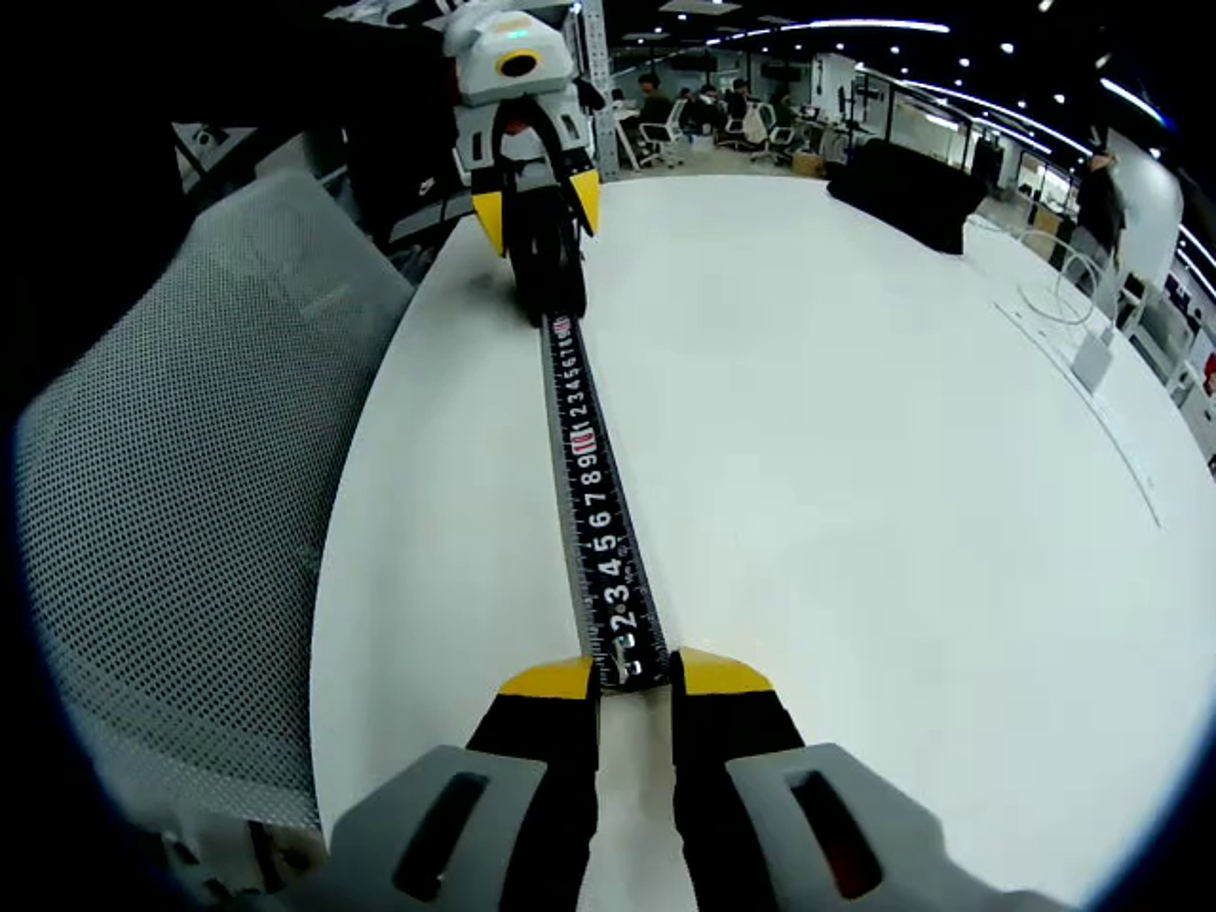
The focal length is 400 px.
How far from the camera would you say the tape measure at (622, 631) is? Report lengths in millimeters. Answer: Around 124 millimeters.
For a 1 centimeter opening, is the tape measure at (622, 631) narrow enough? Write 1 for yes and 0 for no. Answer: 0
